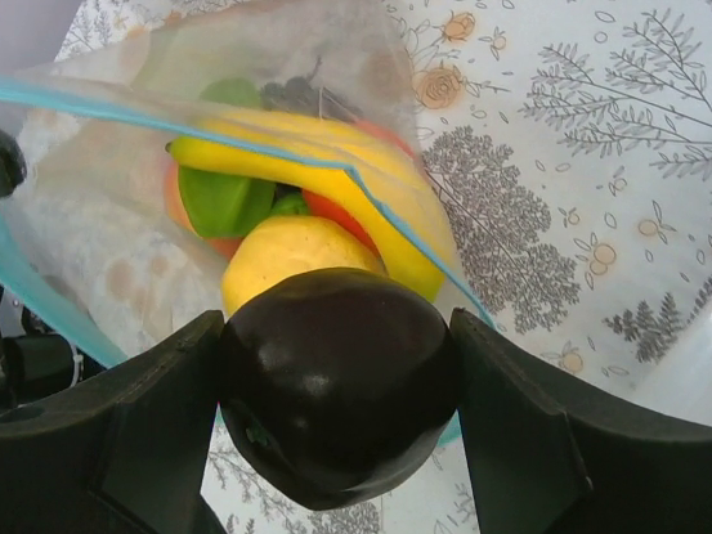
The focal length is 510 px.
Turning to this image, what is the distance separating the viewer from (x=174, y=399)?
3.88 inches

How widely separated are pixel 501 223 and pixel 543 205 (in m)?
0.03

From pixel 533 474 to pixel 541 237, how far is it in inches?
8.68

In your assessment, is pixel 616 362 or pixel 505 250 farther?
pixel 505 250

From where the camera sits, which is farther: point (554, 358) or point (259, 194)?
point (554, 358)

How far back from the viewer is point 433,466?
1.009 ft

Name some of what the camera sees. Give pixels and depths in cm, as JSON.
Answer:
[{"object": "dark plum", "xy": [334, 375], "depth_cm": 11.0}, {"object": "lemon", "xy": [287, 261], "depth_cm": 22.0}]

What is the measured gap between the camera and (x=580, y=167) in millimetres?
276

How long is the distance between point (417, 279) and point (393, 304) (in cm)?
8.9

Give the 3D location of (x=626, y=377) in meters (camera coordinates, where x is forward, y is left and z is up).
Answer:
(0.260, -0.138, -0.056)

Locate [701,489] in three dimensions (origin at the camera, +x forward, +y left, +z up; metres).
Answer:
(0.049, -0.033, -0.021)

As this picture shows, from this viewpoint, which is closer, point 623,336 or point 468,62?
point 623,336

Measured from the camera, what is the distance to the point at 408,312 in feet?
0.41

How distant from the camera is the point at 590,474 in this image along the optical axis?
64 mm

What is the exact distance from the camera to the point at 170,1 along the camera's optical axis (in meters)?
0.45

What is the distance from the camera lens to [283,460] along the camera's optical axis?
11.2 centimetres

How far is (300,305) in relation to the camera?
12.2 centimetres
